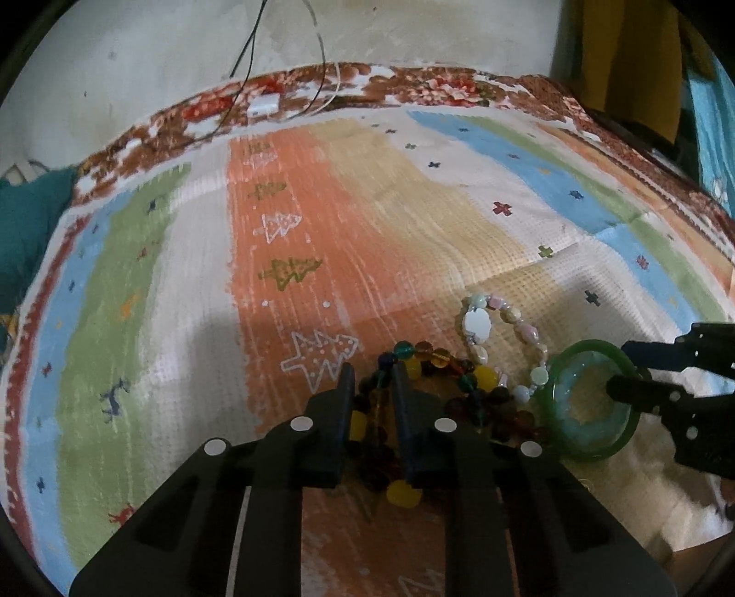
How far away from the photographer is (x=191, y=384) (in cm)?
12.9

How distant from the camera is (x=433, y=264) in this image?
0.619 ft

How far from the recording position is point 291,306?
16.4 cm

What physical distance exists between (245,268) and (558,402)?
217 mm

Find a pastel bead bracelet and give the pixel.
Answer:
[503,335]

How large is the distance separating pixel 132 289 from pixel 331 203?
0.638ft

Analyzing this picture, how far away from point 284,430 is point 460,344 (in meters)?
0.109

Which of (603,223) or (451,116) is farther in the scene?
(451,116)

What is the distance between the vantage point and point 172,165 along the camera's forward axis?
34.2cm

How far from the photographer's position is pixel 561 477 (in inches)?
1.84

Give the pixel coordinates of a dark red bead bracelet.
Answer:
[515, 420]

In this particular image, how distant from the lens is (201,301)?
0.545ft

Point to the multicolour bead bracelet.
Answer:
[404, 351]

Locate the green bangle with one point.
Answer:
(593, 400)

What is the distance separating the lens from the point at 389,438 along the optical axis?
4.50 inches

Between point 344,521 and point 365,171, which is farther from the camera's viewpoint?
point 365,171

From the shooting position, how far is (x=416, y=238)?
207 millimetres

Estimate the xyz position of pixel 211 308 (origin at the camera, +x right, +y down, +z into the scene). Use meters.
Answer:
(-0.105, 0.003, 0.162)

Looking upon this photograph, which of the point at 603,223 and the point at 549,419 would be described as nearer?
the point at 549,419

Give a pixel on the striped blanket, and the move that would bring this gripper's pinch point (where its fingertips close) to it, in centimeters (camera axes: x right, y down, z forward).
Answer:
(322,221), offset (-4.1, -10.2, 9.2)

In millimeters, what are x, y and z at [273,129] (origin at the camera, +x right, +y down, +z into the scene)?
(-167, -295, 391)

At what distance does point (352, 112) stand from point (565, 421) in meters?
0.549
